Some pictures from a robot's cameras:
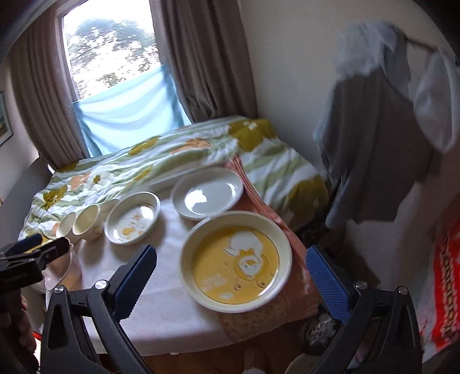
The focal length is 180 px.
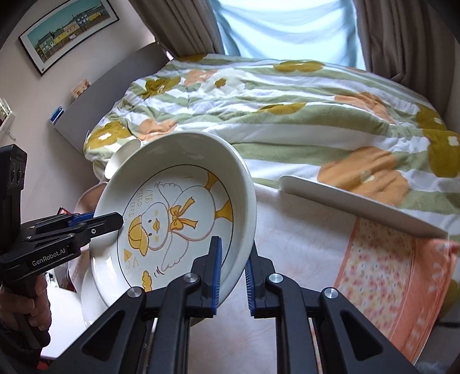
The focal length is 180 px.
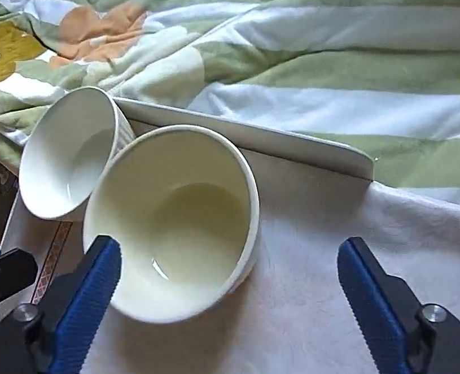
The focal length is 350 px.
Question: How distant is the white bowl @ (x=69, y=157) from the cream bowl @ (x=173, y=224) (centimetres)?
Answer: around 13.8 centimetres

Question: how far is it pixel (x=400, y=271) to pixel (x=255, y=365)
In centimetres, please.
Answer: around 10.5 centimetres

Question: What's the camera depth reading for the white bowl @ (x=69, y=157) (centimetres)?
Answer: around 30.1 centimetres

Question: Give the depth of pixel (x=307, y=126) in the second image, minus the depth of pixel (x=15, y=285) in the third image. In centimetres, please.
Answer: 33.8 centimetres

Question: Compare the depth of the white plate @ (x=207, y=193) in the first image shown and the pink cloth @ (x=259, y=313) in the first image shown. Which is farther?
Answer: the white plate

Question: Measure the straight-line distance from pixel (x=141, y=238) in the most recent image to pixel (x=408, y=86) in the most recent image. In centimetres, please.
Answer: around 36.4 centimetres

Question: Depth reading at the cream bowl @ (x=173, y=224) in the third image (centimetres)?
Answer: around 24.1 centimetres

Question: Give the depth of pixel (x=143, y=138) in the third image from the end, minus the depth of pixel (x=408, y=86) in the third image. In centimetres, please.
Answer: 105.2 centimetres

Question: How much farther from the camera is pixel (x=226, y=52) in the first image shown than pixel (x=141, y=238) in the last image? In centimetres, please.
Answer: 77.9 centimetres

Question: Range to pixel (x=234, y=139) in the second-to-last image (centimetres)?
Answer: around 57.7 centimetres

